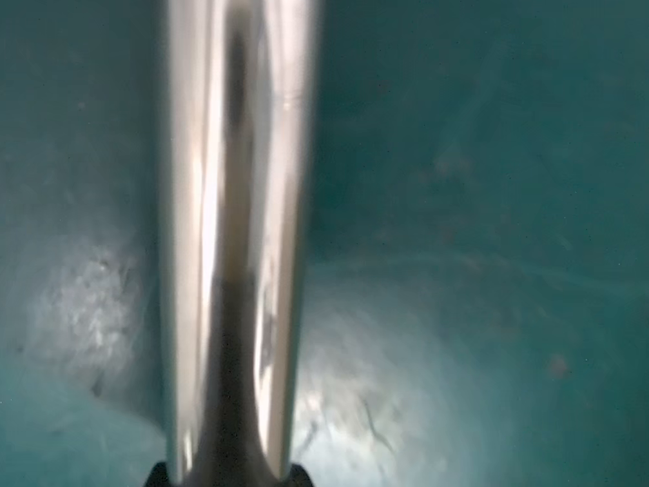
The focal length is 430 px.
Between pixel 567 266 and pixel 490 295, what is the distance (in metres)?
0.015

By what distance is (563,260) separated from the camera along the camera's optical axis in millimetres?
100

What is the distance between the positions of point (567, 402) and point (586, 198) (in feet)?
0.146

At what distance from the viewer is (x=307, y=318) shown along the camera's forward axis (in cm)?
9.3

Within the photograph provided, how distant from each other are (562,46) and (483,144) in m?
0.019

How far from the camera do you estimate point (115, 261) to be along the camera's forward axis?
0.080 m

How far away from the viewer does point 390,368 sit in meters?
0.100

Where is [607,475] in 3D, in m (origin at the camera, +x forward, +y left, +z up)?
(0.121, -0.065, -0.052)

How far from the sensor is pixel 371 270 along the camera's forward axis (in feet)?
0.302

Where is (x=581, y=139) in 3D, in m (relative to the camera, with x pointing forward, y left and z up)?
(0.092, -0.045, 0.018)

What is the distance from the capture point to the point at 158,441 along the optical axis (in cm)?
9.5

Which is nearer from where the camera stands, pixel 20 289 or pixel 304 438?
pixel 20 289

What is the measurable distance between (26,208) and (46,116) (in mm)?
17

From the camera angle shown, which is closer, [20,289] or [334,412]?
[20,289]

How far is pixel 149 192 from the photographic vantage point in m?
0.077

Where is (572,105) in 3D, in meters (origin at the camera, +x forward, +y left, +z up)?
(0.090, -0.042, 0.023)

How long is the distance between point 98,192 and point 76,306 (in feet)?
0.078

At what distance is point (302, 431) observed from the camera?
3.98 inches

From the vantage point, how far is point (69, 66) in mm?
68

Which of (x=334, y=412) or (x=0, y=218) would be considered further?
(x=334, y=412)
